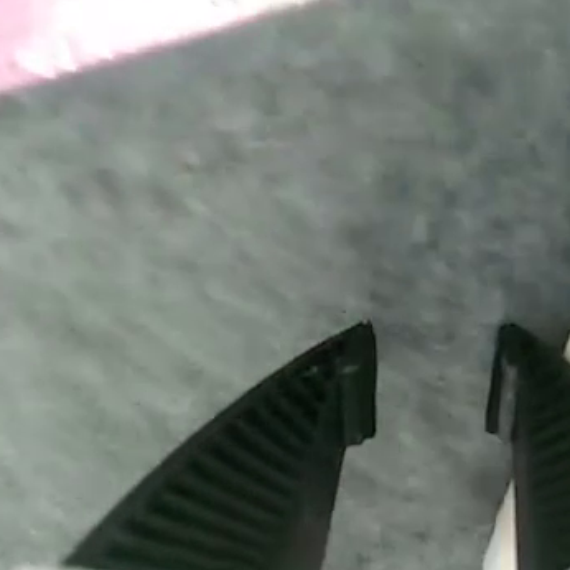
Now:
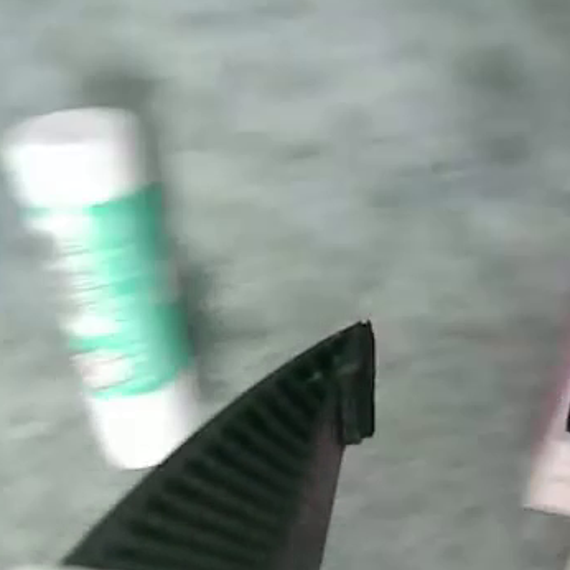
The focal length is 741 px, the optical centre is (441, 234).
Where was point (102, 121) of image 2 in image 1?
out of view
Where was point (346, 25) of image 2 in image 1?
out of view
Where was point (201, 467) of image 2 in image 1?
on the gripper
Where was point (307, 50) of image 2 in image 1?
out of view
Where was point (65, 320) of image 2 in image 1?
out of view
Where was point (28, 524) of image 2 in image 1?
out of view
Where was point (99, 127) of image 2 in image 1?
out of view
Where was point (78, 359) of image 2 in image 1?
out of view
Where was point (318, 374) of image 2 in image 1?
on the gripper
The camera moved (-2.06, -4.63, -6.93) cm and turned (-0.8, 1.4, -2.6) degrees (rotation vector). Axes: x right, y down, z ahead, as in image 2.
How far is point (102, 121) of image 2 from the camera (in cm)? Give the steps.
In image 1: out of view, so can't triangulate
Depth by eye ≈ 15.0 cm
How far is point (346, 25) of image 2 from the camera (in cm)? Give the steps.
In image 1: out of view, so can't triangulate
Depth by eye ≈ 14.1 cm
